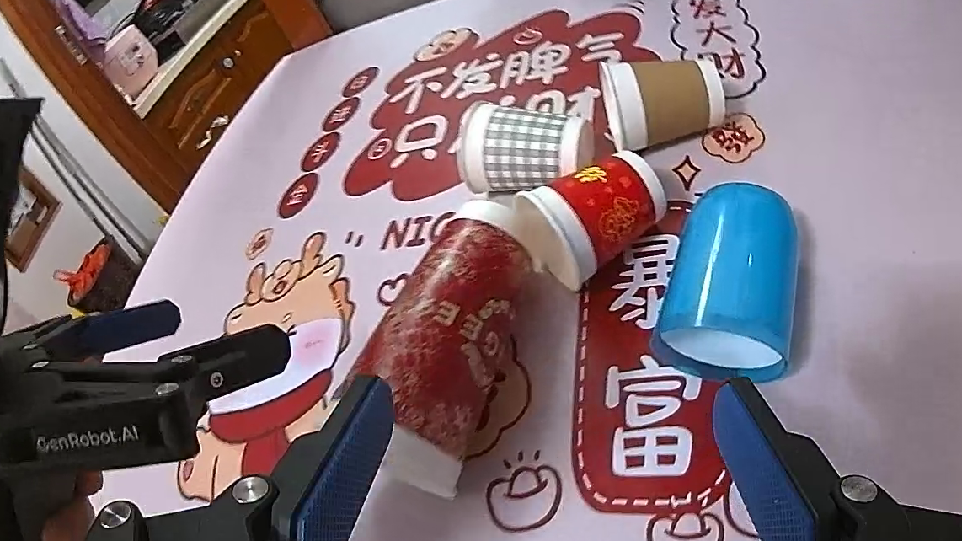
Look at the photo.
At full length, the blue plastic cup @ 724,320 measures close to 11.4 cm.
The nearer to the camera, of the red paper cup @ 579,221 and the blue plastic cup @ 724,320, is the blue plastic cup.
